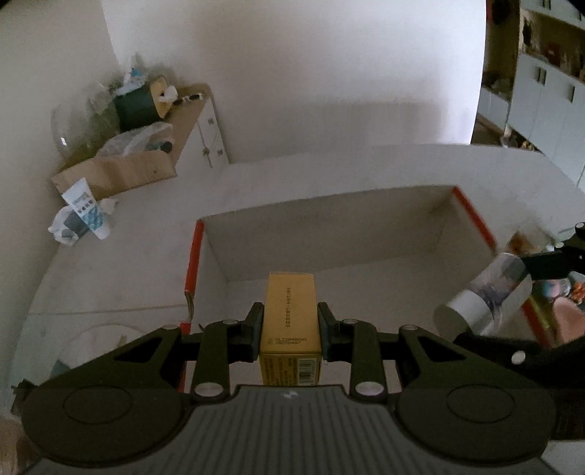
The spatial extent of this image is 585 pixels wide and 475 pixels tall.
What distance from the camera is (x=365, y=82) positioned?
37.80 inches

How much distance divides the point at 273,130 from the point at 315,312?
42.91 inches

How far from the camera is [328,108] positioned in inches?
41.05

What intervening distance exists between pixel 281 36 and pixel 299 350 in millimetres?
1067

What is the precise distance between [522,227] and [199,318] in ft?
1.535

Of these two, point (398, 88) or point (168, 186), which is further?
point (398, 88)

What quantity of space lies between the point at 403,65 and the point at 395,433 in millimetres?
1248

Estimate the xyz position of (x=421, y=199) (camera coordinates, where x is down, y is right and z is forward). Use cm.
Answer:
(-4.5, 13.7, 26.2)

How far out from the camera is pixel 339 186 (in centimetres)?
43.0

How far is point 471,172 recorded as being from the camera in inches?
16.99

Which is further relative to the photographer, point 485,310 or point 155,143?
point 155,143

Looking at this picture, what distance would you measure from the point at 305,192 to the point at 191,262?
0.257 m

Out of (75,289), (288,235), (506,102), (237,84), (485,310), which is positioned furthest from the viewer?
(506,102)

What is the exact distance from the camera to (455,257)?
269 mm

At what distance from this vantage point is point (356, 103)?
103.1 centimetres

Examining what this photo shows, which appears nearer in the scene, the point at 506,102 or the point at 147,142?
the point at 147,142

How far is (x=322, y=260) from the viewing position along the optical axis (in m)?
0.313

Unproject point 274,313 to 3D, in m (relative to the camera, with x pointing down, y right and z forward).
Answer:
(0.037, -0.008, 0.138)

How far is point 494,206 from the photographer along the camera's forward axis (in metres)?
0.367

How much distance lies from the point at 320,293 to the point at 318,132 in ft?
3.224

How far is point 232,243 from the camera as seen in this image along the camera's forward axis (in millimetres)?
281

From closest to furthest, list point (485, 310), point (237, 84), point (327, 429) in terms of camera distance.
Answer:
point (327, 429) → point (485, 310) → point (237, 84)

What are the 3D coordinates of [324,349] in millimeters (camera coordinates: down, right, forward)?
(45, 14, 109)
